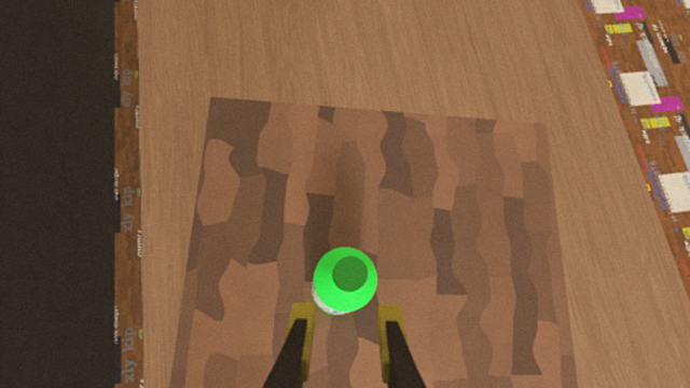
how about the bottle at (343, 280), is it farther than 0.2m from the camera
yes
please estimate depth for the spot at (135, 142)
roughly 1.270m
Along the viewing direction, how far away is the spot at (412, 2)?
roughly 0.627m
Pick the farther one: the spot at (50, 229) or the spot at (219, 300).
the spot at (50, 229)
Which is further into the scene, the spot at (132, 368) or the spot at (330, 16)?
the spot at (132, 368)
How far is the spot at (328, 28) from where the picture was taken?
roughly 0.598m
